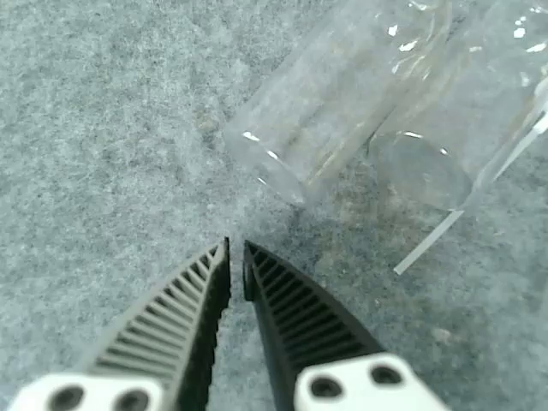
[INFO] the grey carpet at pixel 94,128 z distance from camera: 16.0cm
[INFO] deeper object, the surface at 180,326 vs the thin dip tube at pixel 428,242: The thin dip tube at pixel 428,242
[INFO] the surface at 50,21 depth value: 17.0cm
[INFO] the surface at 35,199 depth from viewpoint: 15.5cm
[INFO] range to the surface at 217,378: 13.9cm
[INFO] the surface at 116,19 range from camera: 17.0cm
[INFO] measured depth of the surface at 365,183: 15.1cm
[INFO] the surface at 282,190 distance from viewpoint: 14.8cm
